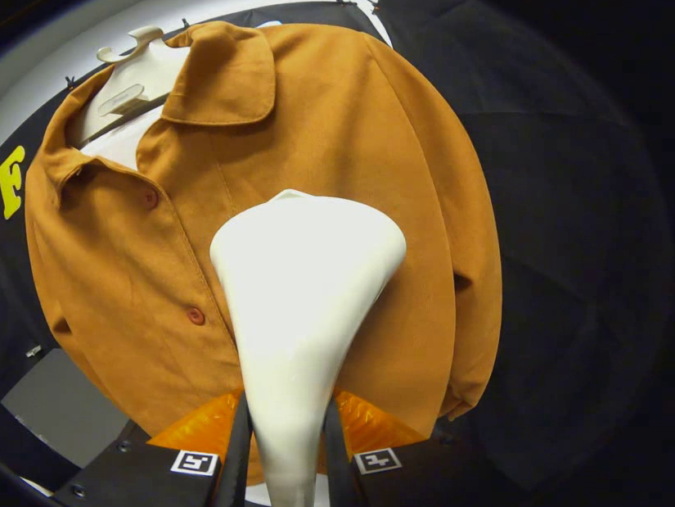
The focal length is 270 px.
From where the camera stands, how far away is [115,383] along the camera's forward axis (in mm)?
171

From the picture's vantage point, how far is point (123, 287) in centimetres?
15.8

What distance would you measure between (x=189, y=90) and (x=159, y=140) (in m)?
0.043

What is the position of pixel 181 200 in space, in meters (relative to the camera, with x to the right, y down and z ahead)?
(-0.095, -0.040, 0.144)

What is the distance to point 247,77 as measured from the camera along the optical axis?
0.114 m

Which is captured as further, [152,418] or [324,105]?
[152,418]

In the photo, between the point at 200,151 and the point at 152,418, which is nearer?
the point at 200,151

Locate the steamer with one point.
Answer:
(303, 296)

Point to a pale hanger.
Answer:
(131, 79)

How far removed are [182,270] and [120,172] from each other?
91 millimetres

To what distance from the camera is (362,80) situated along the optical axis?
0.135 metres

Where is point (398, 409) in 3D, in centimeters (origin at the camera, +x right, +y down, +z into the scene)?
(6.0, 15.2, 19.3)

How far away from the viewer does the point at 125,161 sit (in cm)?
13.2

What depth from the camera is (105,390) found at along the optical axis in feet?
0.581

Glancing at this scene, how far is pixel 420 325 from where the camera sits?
0.184 meters

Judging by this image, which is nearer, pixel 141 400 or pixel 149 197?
pixel 149 197

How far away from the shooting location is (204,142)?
0.433 ft

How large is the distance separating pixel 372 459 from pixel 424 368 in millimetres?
143

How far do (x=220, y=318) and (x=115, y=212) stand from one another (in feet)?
0.382

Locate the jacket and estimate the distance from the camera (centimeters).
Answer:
(326, 132), 13.8 centimeters
